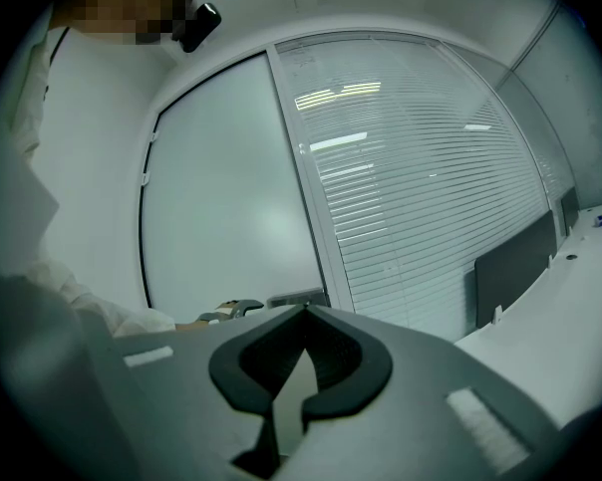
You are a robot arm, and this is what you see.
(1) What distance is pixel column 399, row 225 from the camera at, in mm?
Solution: Its depth is about 366 mm.
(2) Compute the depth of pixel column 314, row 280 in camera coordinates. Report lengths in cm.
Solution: I'd say 41.0 cm.
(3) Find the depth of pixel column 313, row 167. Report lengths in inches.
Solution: About 15.7 in.
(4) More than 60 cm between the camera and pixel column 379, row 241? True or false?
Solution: False
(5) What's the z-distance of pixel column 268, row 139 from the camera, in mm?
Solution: It's 446 mm away.
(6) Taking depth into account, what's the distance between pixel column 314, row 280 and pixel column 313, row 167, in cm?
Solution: 31.8 cm
